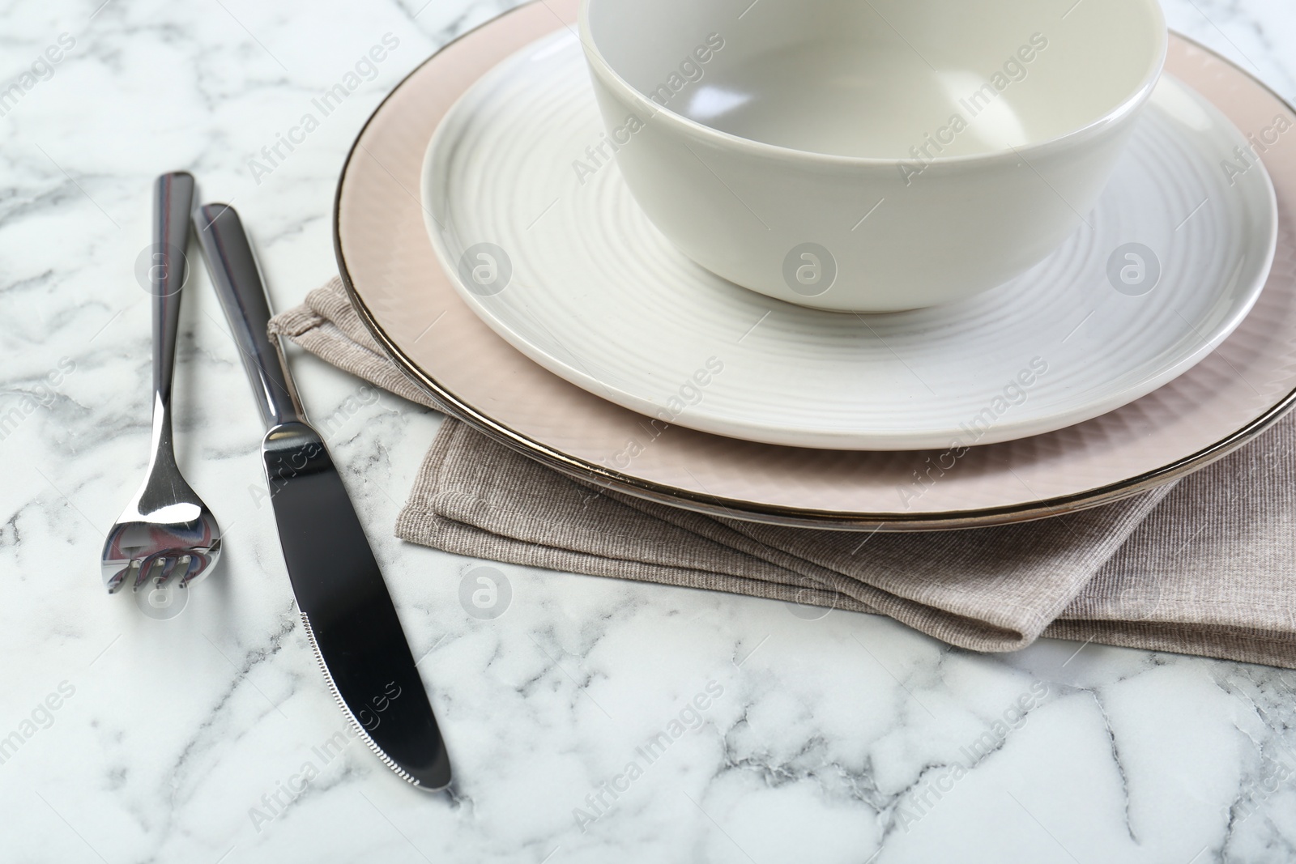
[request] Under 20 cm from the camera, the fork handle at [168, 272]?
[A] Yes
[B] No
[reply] B
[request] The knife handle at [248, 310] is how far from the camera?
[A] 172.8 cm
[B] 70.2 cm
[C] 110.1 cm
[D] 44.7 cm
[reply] D
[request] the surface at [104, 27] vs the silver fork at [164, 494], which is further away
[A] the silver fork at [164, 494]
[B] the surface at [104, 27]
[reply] B
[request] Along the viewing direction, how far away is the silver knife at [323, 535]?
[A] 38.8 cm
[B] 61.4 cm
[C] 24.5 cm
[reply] A
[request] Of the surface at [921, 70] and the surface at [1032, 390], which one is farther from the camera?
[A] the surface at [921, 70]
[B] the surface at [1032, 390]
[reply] A
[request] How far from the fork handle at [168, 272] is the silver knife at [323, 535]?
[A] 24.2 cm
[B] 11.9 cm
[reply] B
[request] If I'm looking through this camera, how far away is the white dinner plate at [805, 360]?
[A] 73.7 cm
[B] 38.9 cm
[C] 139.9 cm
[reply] B
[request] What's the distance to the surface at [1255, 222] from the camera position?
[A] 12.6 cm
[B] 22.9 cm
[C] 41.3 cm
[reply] C
